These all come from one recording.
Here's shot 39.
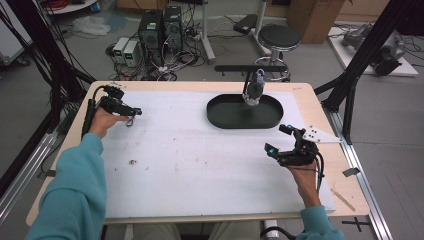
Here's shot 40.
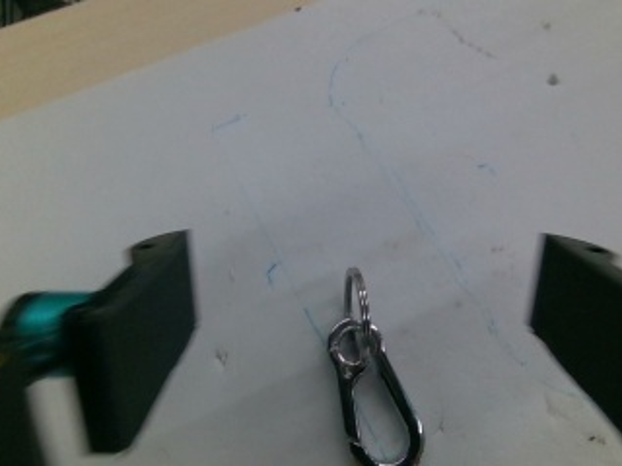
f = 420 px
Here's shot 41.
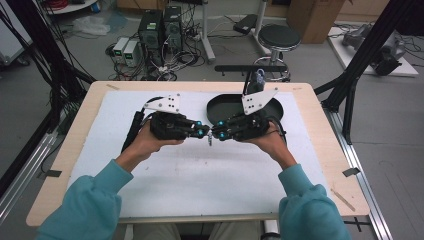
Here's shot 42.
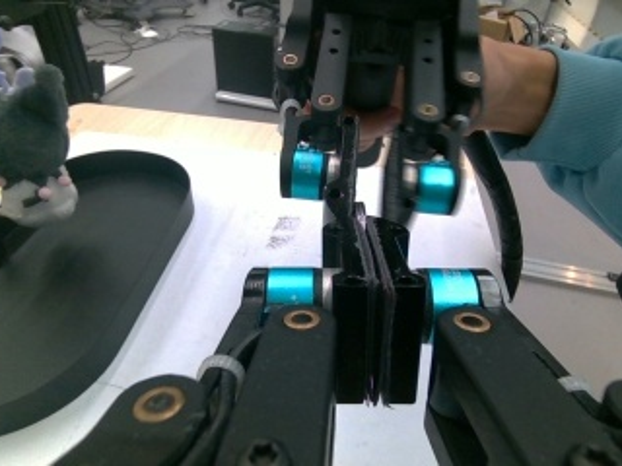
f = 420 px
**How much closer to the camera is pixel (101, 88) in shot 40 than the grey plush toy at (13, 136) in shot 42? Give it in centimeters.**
11.2 cm

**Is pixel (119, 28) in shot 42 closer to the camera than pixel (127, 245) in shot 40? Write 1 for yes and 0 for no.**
0

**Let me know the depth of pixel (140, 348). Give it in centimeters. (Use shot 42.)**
approx. 30.9 cm

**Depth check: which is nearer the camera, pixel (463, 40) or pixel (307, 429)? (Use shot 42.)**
pixel (307, 429)

